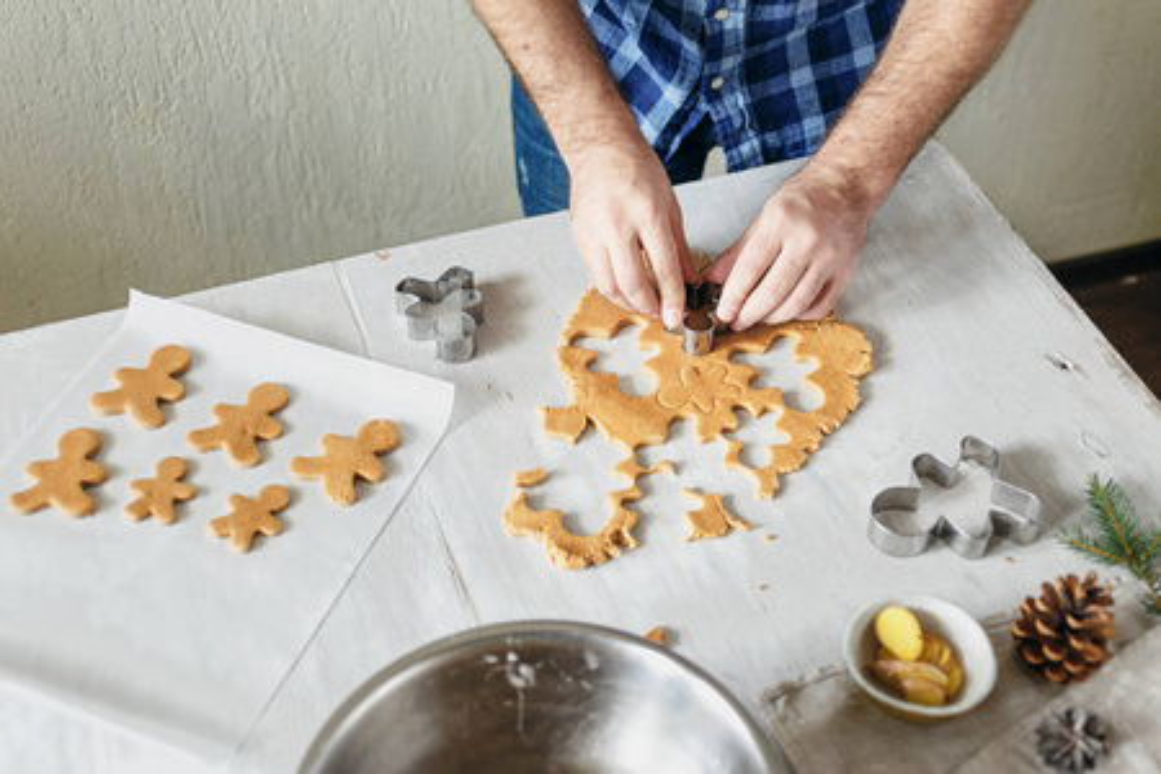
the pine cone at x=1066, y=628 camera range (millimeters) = 1252
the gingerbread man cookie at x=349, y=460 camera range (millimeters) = 1390
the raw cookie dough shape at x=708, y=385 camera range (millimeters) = 1461
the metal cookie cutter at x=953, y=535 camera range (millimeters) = 1338
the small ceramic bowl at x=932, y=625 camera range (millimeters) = 1269
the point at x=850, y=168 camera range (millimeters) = 1567
